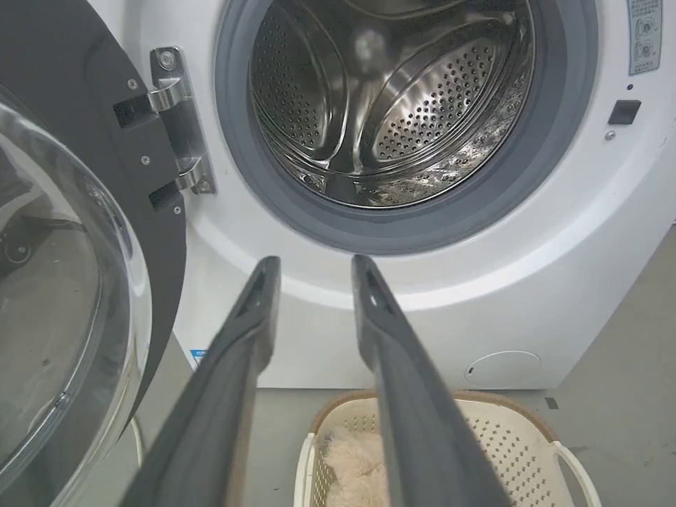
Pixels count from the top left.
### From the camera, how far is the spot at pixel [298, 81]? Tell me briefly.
Depth: 614 millimetres.

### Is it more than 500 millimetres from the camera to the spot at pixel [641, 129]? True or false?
False

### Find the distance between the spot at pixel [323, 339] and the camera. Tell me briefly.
The depth is 503 millimetres.

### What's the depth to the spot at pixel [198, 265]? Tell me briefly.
Maybe 413 millimetres.

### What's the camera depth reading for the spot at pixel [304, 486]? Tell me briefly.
362 millimetres or so.

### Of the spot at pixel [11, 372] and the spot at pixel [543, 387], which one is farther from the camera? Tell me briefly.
It would be the spot at pixel [543, 387].

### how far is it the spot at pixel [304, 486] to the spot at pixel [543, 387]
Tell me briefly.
It comes to 439 millimetres.

